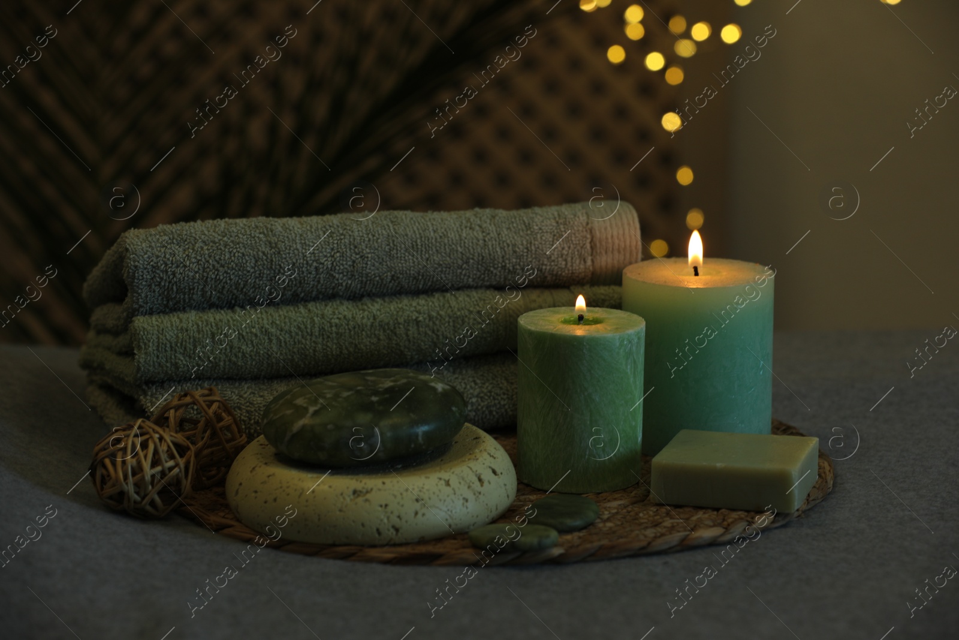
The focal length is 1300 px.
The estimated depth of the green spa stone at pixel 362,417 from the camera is 25.5 in.
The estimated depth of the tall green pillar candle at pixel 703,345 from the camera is 29.1 in.
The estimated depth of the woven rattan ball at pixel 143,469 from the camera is 25.7 in.
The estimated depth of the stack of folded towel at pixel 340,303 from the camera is 30.1 in.
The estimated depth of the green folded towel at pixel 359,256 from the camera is 29.8 in.
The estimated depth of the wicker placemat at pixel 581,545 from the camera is 24.8 in.
